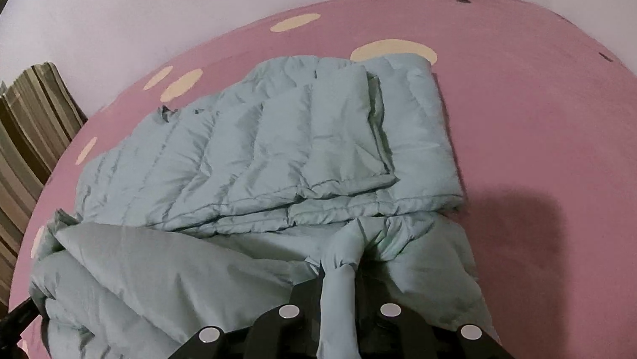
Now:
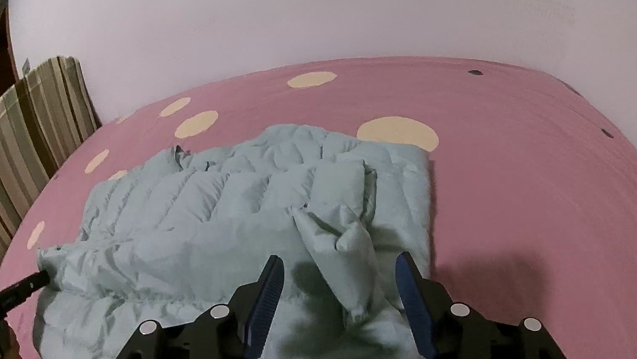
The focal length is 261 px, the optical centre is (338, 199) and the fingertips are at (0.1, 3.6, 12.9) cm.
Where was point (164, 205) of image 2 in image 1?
[153, 157]
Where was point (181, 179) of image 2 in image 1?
[169, 128]
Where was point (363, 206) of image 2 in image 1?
[370, 104]
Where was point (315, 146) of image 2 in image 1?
[309, 71]
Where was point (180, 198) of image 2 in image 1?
[169, 144]
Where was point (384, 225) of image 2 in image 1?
[396, 125]
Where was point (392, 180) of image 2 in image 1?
[397, 83]
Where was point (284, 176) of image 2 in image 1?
[280, 98]
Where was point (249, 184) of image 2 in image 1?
[242, 113]
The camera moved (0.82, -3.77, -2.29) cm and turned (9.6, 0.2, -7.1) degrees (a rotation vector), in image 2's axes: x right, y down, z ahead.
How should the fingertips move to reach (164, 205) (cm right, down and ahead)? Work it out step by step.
Match in image 1: (153, 157)
Lens distortion: too large to triangulate
Estimated depth ≈ 26.2 cm
Right of the camera ≈ -20.8 cm
Down from the camera ≈ 0.7 cm
From the fingertips = (right, down, depth) - fingertips = (-20.8, 0.7, 26.2) - (0.1, 3.6, 12.9) = (-20.9, -2.9, 13.3) cm
Between the fingers? no
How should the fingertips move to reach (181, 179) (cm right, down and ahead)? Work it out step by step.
Match in image 1: (169, 128)
Lens distortion: too large to triangulate
Estimated depth ≈ 28.3 cm
Right of the camera ≈ -19.7 cm
Down from the camera ≈ -2.5 cm
From the fingertips = (right, down, depth) - fingertips = (-19.7, -2.5, 28.3) - (0.1, 3.6, 12.9) = (-19.8, -6.1, 15.4) cm
Between the fingers? no
